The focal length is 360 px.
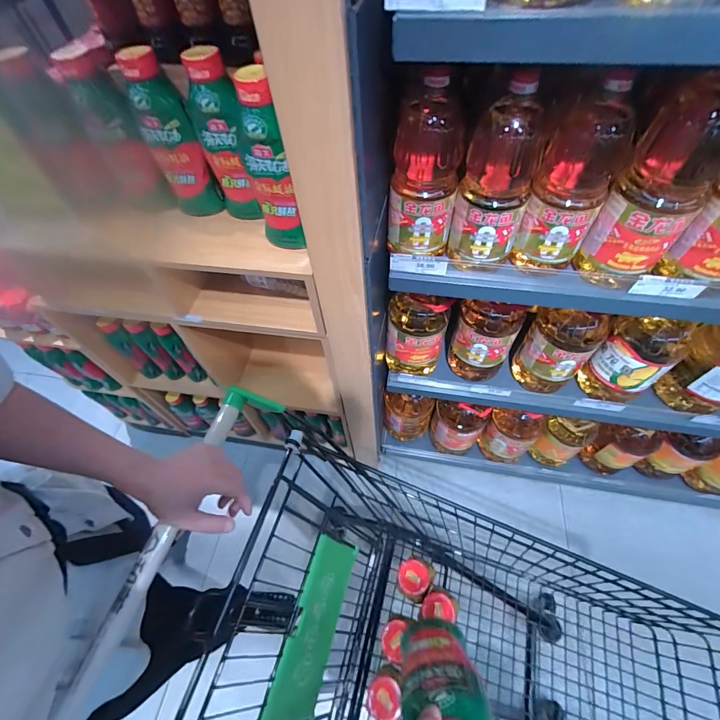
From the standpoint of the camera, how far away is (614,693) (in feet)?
2.171

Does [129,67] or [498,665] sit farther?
[498,665]

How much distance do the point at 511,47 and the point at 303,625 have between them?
0.799 meters

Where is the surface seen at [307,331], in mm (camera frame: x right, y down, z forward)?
(-104, -56, 706)

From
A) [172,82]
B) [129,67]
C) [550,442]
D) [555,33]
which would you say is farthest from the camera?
[550,442]

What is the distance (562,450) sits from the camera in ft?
3.590

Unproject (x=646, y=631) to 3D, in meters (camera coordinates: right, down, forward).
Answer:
(0.558, 0.530, 0.692)

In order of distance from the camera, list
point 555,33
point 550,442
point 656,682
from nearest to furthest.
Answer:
1. point 555,33
2. point 656,682
3. point 550,442

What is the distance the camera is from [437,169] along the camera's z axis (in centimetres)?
51.5

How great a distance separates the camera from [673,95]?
45.1 cm

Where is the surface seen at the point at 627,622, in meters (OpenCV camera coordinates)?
(0.533, 0.522, 0.706)

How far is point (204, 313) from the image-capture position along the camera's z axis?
73.7 cm

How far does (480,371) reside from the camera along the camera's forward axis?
3.133 ft

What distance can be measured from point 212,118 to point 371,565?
2.988 feet

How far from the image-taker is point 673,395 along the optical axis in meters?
0.897

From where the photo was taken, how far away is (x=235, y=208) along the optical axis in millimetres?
650

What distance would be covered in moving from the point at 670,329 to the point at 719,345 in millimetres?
165

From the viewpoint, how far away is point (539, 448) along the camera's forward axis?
1124mm

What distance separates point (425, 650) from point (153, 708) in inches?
18.67

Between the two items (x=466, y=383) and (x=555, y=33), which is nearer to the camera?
(x=555, y=33)

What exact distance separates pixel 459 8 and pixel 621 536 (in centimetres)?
157.9

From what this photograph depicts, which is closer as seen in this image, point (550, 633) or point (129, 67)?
point (129, 67)

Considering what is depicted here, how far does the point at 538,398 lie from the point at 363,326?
0.555 meters
